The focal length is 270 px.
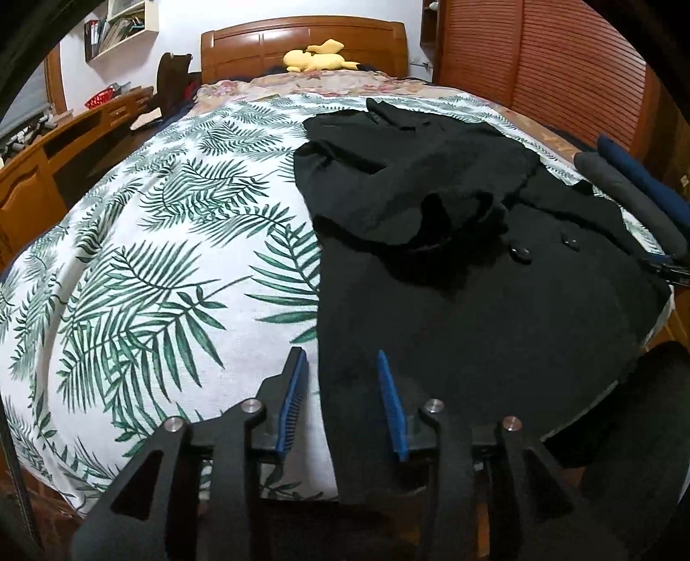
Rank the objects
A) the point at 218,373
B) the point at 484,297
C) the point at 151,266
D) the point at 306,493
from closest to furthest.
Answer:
the point at 306,493, the point at 218,373, the point at 484,297, the point at 151,266

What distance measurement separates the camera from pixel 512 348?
123 mm

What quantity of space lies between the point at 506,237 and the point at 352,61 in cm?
187.4

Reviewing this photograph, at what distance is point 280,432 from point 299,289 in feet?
0.307

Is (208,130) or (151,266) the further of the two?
(208,130)

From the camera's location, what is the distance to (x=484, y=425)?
0.068 m

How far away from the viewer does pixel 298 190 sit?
256mm

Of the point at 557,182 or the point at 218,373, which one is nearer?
the point at 218,373

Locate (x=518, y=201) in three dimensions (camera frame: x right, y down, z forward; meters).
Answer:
(0.195, -0.095, 0.236)

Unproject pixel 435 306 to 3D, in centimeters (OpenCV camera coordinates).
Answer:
(5.2, 1.1, 14.1)

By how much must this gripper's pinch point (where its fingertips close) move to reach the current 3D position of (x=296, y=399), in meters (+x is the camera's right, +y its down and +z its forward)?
(-0.017, 0.007, -0.039)

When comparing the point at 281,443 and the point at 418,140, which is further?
the point at 418,140

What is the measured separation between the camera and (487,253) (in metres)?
0.171

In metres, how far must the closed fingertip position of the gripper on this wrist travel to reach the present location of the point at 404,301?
0.044

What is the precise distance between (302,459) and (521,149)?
540mm

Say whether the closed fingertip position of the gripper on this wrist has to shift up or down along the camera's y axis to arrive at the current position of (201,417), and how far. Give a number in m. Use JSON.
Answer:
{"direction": "down", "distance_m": 0.024}

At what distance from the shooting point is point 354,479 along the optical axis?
8.5cm

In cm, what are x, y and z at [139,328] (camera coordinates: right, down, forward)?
(-12.4, 2.6, 12.6)

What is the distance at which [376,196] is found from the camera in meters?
0.193

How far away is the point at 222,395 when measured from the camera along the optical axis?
0.345 feet

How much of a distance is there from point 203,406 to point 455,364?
122 millimetres

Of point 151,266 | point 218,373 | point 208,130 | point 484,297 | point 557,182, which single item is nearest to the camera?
point 218,373

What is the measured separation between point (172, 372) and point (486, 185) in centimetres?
31.0

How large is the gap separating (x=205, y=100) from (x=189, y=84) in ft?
1.212

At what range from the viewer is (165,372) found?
0.352ft

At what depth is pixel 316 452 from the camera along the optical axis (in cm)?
9.6

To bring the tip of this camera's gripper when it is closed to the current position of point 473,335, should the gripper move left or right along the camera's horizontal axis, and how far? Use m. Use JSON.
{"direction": "right", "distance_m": 0.071}
